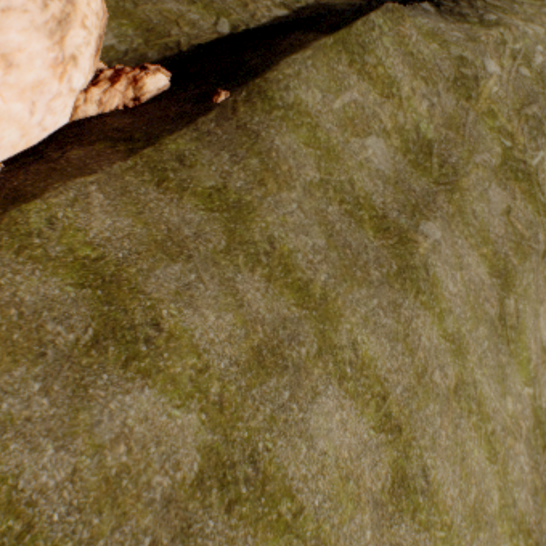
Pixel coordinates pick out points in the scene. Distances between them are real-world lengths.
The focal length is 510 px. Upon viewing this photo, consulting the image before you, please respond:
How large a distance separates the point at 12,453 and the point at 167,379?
2482mm

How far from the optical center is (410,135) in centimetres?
1506

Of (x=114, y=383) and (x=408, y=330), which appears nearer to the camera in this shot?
(x=114, y=383)

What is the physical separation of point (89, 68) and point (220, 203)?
19.9 feet

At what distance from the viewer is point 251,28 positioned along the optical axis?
2030cm

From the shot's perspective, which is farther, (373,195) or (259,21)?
(259,21)

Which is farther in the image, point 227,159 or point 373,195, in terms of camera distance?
point 373,195

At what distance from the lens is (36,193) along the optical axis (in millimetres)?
11197

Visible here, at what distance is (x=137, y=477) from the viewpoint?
29.3 feet

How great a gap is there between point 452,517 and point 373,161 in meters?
9.21

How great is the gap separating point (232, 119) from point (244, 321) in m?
5.61

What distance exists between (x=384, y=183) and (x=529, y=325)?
6.65 meters

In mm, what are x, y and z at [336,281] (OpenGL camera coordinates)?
(1545, -186, -12000)

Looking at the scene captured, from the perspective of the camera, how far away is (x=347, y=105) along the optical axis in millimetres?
14474

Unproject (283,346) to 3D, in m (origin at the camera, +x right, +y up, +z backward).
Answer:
(0.28, -1.49, -10.77)

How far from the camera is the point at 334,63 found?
14781 mm

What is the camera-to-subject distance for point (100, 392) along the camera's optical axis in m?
9.27

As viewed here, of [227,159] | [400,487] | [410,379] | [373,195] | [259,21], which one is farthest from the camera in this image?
[259,21]

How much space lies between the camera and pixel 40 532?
835 centimetres

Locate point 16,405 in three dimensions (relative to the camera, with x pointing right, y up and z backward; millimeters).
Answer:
(-3984, -2070, -8865)

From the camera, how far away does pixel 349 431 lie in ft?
35.1

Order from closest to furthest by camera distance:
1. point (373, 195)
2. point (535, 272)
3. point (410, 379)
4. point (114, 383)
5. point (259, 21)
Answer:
point (114, 383)
point (410, 379)
point (373, 195)
point (535, 272)
point (259, 21)

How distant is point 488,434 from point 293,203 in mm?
8082
